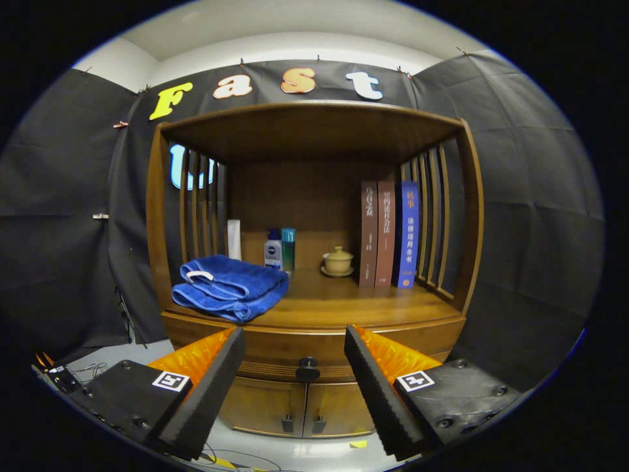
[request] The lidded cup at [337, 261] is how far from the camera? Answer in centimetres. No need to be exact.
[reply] 53cm.
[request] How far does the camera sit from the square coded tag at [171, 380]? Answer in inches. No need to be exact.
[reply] 2in.
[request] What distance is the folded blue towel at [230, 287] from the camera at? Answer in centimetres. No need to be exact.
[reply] 33cm.
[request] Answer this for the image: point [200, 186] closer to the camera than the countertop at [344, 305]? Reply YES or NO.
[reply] NO.
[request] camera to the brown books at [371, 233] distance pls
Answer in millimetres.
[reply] 458mm.
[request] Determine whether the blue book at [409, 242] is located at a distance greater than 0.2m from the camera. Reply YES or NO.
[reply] YES.
